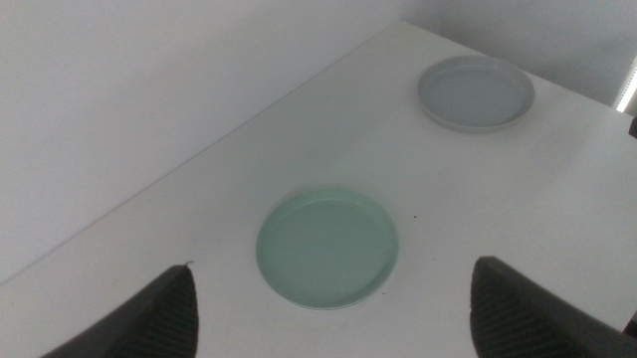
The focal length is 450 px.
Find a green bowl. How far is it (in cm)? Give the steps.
Pixel: (328, 247)
Edges: (256, 248), (397, 248)
Apparent size = 397 - 256 = 141 px
True size ≈ 18.8 cm
Distance = focal length × true size / apparent size = 450 × 18.8 / 141 = 60.0 cm
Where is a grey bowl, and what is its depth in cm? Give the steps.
Pixel: (476, 93)
Edges: (418, 93), (534, 93)
Apparent size = 534 - 418 = 116 px
True size ≈ 17.9 cm
Distance = focal length × true size / apparent size = 450 × 17.9 / 116 = 69.4 cm
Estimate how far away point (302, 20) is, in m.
0.757
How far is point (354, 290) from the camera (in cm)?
55.7
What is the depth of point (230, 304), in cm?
57.2
